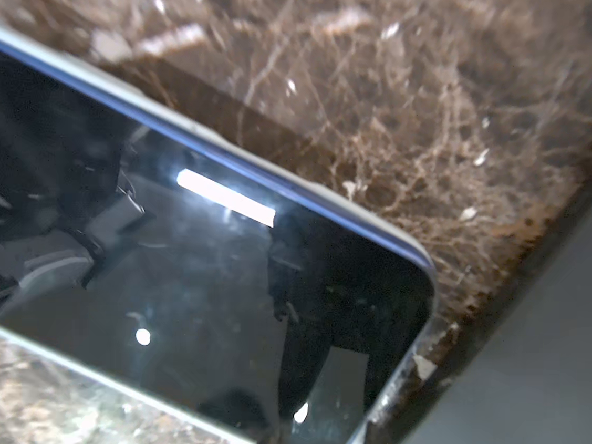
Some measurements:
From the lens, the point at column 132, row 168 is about 3.4 in away.
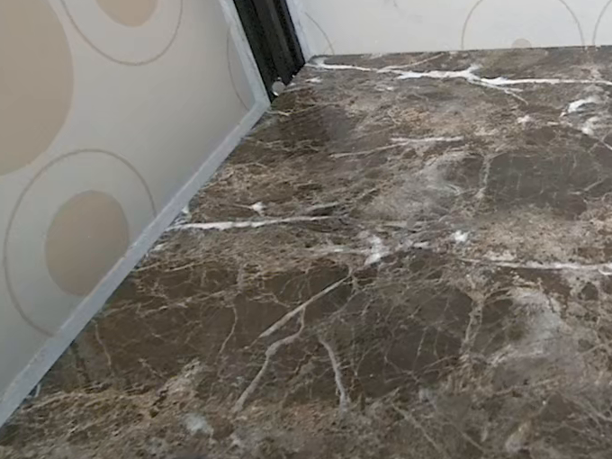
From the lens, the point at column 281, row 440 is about 10.1 in away.
